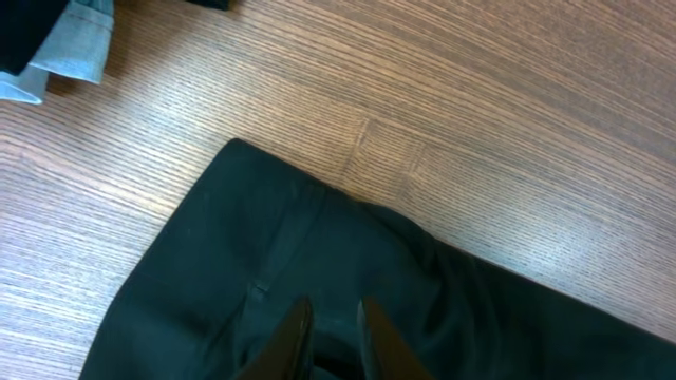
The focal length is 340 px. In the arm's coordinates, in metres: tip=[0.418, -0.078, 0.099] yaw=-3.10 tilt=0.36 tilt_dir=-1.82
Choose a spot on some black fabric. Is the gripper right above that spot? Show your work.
Black fabric: pixel (316, 243)
Spot straight below the gripper: (317, 229)
Error right in the picture ≈ 0.000 m
Error up in the picture ≈ -0.008 m
Picture right, in the arm's axes = (cos(yaw), sin(yaw)) = (cos(-3.10), sin(-3.10)) = (-0.999, -0.042)
Picture up, in the arm's axes = (-sin(yaw), cos(yaw)) = (0.042, -0.999)
Move = error right × picture right + error up × picture up = 0.000 × (-0.999, -0.042) + (-0.008) × (0.042, -0.999) = (0.000, 0.008) m
New position = tip + move = (0.418, -0.078) + (0.000, 0.008) = (0.418, -0.070) m
Distance to move = √(0.000² + 0.008²) = 0.008 m
Lined up (within 0.02 m)? 0.008 < 0.02, so yes
